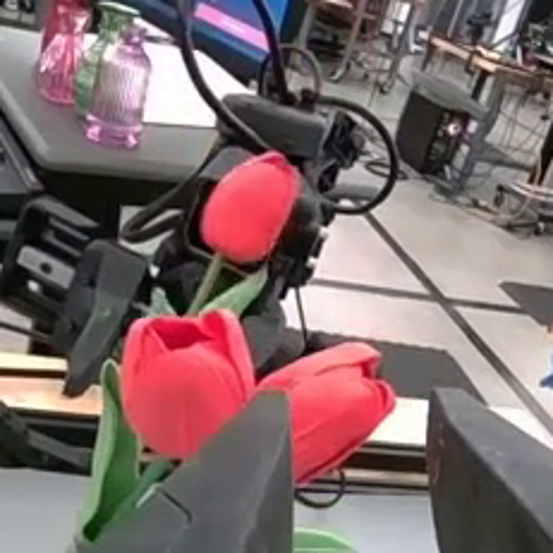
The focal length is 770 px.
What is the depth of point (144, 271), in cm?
35.7
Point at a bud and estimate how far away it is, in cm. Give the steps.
Pixel: (250, 207)
Endpoints: (225, 256), (276, 153)
Span in pixels = √((276 − 225)² + (256 − 153)²) = 115 px
Actual span ≈ 4.9 cm
Depth = focal length × actual span ÷ span in pixels = 770 × 4.9 ÷ 115 = 32.8 cm
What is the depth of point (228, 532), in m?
0.065
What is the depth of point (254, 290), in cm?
35.6
